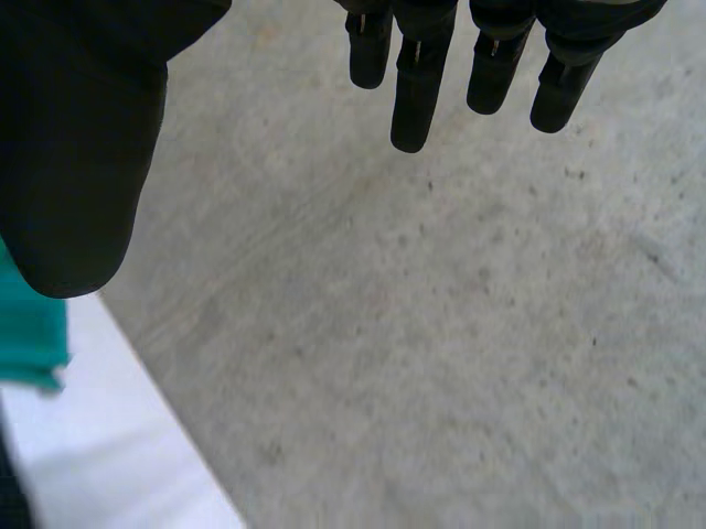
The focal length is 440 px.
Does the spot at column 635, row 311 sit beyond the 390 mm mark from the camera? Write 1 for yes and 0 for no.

1

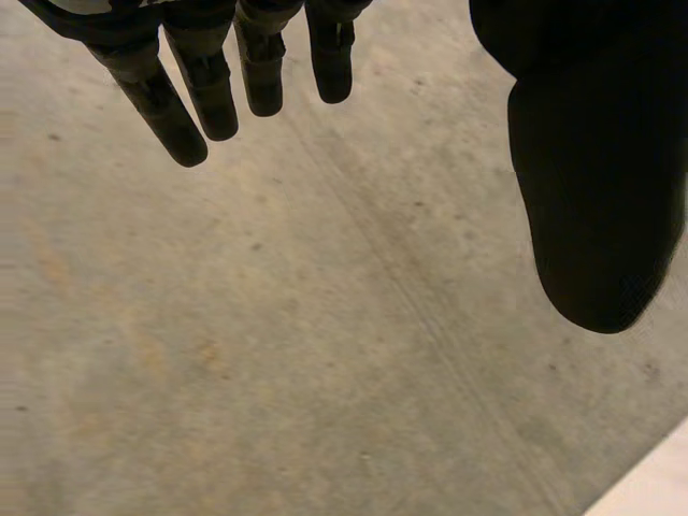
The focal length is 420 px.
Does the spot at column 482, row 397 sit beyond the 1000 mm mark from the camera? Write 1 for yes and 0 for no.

0

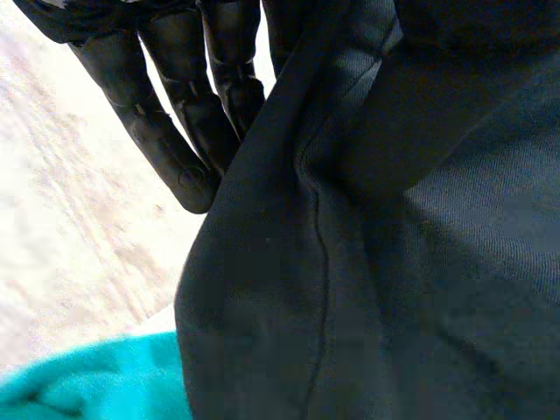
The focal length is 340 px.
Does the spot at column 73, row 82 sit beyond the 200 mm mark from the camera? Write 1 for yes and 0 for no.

1

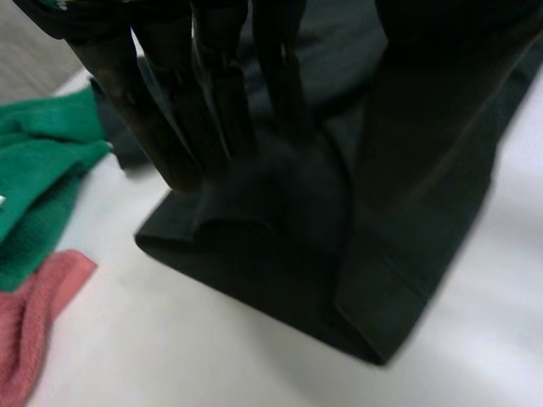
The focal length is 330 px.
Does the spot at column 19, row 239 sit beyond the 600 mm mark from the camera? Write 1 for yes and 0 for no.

0

